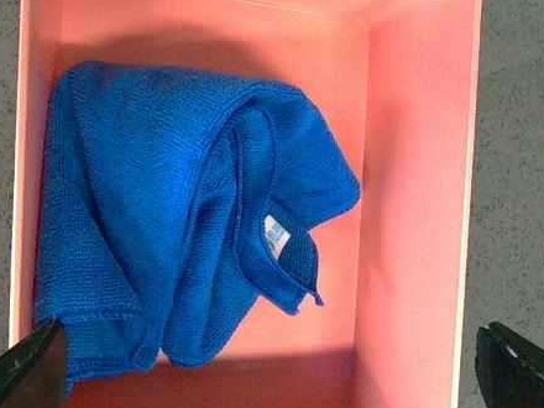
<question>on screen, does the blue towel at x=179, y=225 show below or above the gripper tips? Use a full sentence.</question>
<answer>In the picture, the blue towel at x=179, y=225 is above the gripper tips.</answer>
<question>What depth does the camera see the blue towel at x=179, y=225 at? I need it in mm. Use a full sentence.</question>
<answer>The blue towel at x=179, y=225 is at a depth of 261 millimetres.</answer>
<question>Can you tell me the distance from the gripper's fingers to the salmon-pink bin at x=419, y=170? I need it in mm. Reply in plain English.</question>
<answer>Distance from the fingertips to the salmon-pink bin at x=419, y=170: 235 millimetres.</answer>
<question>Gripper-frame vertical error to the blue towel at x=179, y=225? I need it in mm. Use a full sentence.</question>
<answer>In the end effector's frame, the vertical correction needed to align with the blue towel at x=179, y=225 is 61 millimetres down.</answer>
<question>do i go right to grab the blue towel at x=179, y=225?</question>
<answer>no</answer>
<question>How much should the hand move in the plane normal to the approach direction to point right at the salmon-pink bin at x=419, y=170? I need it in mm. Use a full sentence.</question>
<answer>Aligning the claw with the salmon-pink bin at x=419, y=170 in the gripper frame takes 111 millimetres to the right and 51 millimetres down.</answer>
